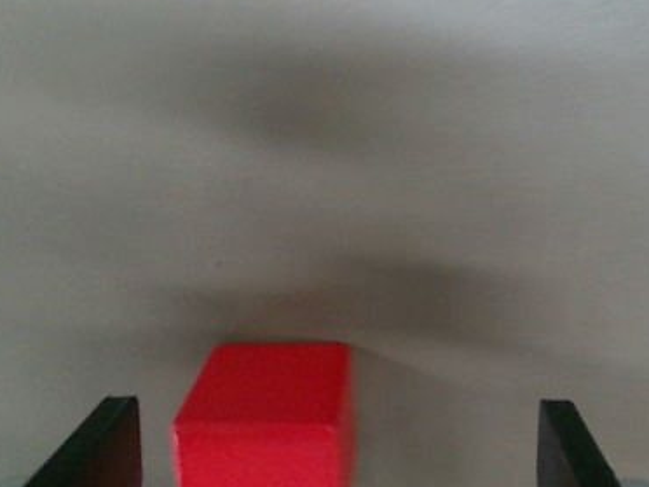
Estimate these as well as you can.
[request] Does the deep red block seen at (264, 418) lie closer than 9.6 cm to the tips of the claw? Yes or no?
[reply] Yes.
